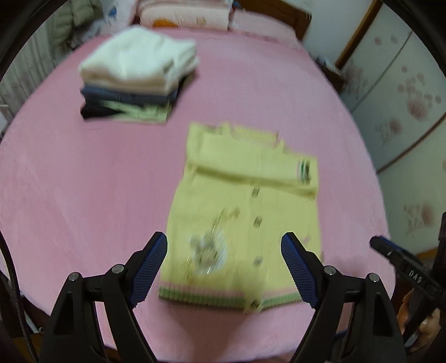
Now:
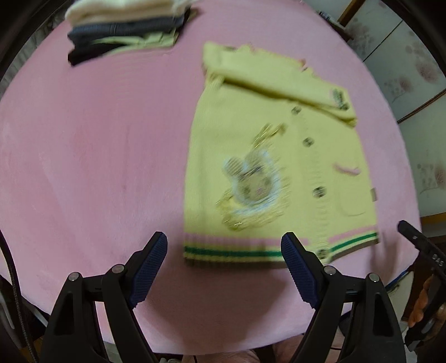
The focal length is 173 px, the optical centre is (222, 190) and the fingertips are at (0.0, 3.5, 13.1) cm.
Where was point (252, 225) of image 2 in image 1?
[202, 281]
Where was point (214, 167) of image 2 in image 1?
[182, 241]
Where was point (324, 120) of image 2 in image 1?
[283, 196]
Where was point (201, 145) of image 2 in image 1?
[174, 226]
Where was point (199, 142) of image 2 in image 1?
[173, 223]
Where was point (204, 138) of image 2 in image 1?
[177, 220]
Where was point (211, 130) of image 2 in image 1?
[183, 214]
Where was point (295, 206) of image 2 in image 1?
[236, 272]
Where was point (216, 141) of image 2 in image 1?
[185, 223]
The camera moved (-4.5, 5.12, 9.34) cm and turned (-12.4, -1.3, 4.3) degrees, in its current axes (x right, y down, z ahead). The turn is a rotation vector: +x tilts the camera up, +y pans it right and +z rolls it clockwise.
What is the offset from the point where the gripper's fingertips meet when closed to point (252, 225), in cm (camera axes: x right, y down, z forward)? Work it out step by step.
In image 1: (202, 281)
Lens distortion: noticeable, but triangulation still works here
Without the rotation = (202, 281) rotated by (12.4, 1.3, -4.3) degrees = (212, 238)
Disparity in x = 212 - 252 = -40 px
Pixels from centre = 212 - 222 = -10 px
Depth = (focal length * move right - pixels from centre * move ahead) / disparity = (173 * (-4.5) - (-10) * 9.34) / (-40) = (-778.5 - (-93.4)) / (-40) = -685.1 / (-40) = 17.1 cm
Right of the camera = (x - centre x) * depth / focal length = (252 - 222) * 17.1 / 173 = 3.0 cm
Down from the camera = (y - centre y) * depth / focal length = (225 - 190) * 17.1 / 173 = 3.5 cm
Offset = (right, down, depth) - fingertips = (3.0, 3.5, 17.1) - (0.0, 3.5, 13.1) = (3.0, 0.0, 4.0) cm
Between the fingers? no
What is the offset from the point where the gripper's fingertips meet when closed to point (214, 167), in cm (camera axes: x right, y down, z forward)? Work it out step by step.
In image 1: (182, 241)
Lens distortion: too large to triangulate
Depth ≈ 17.2 cm
Right of the camera = (x - centre x) * depth / focal length = (214 - 222) * 17.2 / 173 = -0.8 cm
Down from the camera = (y - centre y) * depth / focal length = (167 - 190) * 17.2 / 173 = -2.3 cm
Offset = (right, down, depth) - fingertips = (-0.8, -2.3, 17.2) - (0.0, 3.5, 13.1) = (-0.8, -5.8, 4.1) cm
Between the fingers? no
